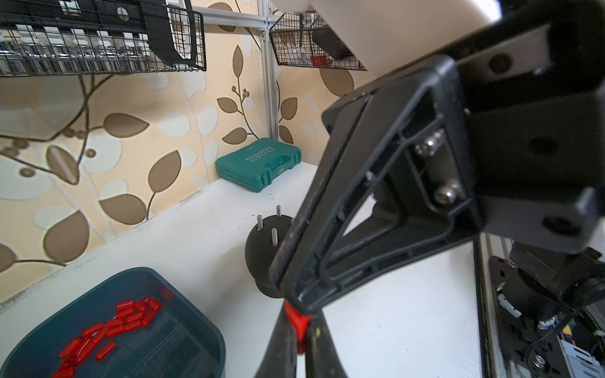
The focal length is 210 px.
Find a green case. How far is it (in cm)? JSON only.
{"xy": [250, 167], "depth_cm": 64.5}
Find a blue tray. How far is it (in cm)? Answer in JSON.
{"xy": [177, 348], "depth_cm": 30.8}
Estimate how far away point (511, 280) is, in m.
0.35
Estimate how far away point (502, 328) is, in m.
0.33
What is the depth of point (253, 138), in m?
0.82
